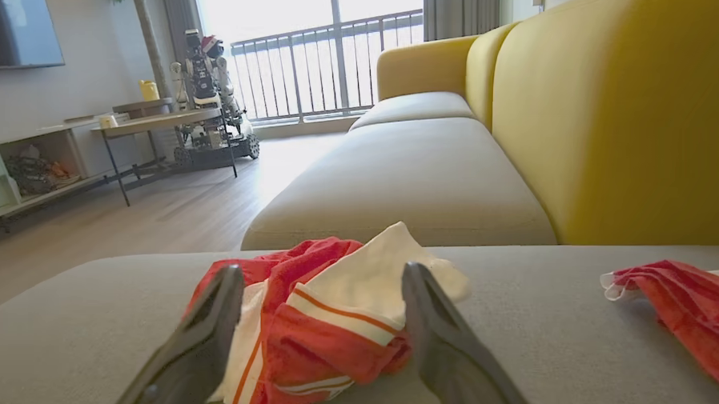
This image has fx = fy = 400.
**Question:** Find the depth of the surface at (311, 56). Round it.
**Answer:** 397cm.

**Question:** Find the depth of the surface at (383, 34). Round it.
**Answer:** 379cm.

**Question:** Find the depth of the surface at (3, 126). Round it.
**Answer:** 216cm.

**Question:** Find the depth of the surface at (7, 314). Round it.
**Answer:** 44cm.

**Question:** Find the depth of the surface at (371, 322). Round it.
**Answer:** 24cm.

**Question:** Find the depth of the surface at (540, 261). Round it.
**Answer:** 43cm.

